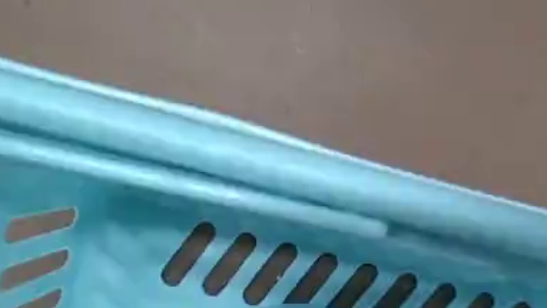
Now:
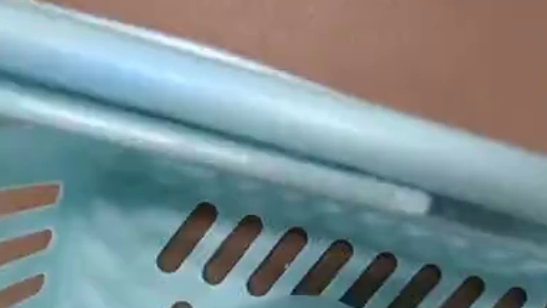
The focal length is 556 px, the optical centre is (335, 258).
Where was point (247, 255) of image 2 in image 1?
[242, 268]
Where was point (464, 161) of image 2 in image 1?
[409, 199]
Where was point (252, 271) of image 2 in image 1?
[248, 283]
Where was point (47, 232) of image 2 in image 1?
[65, 252]
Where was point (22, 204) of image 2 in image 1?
[44, 227]
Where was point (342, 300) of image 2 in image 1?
[329, 306]
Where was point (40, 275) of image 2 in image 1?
[58, 290]
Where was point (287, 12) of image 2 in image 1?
[275, 53]
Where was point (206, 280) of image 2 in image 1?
[206, 291]
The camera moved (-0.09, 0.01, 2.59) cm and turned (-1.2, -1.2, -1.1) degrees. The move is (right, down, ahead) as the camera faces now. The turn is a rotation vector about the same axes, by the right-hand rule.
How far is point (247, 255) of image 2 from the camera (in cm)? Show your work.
Same point in image 1: (242, 268)
Lens distortion: small
Corrected for the turn = (242, 268) rotated by (1.2, 1.2, 1.1) degrees = (254, 255)
Disparity in x = 254 - 247 = 7 px, too small to triangulate
Depth ≈ 21.8 cm
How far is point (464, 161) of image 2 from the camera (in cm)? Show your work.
Same point in image 1: (409, 199)
Lens distortion: small
Corrected for the turn = (409, 199) rotated by (1.2, 1.2, 1.1) degrees = (422, 189)
Disparity in x = 422 - 464 = -42 px
Pixels from centre = 422 - 335 = 87 px
Depth = (focal length · move right - pixels from centre · move ahead) / disparity = (556 · (-0.09) - 87 · 2.59) / (-42) = (-50.04 - 225.33) / (-42) = -275.37 / (-42) = 6.6 cm
